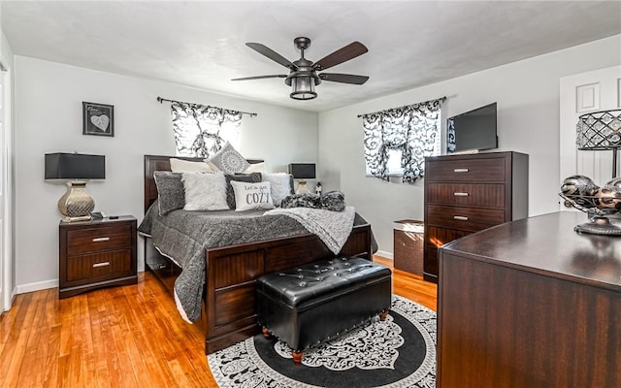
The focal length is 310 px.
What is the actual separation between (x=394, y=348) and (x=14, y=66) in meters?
4.36

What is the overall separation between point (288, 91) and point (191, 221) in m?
2.52

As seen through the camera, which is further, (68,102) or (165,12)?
(68,102)

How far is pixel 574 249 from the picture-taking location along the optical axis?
91 centimetres

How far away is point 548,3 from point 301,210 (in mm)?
2409

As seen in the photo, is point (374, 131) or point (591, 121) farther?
point (374, 131)

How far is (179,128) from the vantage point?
162 inches

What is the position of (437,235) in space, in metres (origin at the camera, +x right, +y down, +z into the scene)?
(1.44, 0.47, 3.52)

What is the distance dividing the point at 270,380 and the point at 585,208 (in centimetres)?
179

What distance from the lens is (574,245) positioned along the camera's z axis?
966 millimetres

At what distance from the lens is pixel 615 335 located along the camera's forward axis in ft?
2.00

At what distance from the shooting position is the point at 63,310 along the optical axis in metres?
2.78

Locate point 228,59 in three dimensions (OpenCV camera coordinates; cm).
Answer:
(-84, -138, 317)

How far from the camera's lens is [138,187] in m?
3.84

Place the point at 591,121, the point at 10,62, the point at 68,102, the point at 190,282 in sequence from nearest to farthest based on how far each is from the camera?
the point at 591,121
the point at 190,282
the point at 10,62
the point at 68,102

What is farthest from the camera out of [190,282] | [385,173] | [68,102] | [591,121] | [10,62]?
[385,173]

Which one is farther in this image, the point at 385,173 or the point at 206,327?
the point at 385,173

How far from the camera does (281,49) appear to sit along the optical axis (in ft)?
9.66

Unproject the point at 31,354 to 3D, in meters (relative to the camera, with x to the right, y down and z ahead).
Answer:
(-1.87, 1.08, 2.07)

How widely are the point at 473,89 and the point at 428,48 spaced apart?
3.51 feet

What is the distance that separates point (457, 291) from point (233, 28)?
8.37 ft

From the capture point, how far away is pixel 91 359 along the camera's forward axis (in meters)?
2.03

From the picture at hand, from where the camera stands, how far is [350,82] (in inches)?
114
